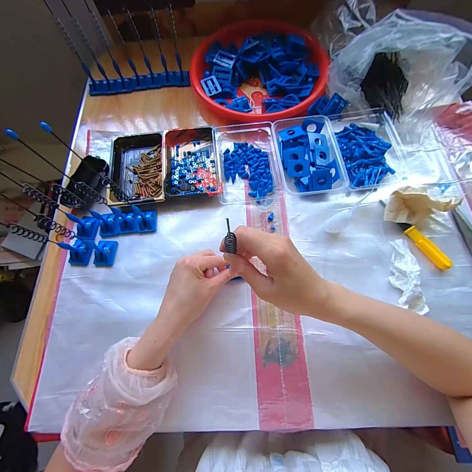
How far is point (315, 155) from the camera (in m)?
0.407
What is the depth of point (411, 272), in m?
0.335
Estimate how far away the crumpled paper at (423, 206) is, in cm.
37.3
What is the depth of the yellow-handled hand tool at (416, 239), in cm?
37.5
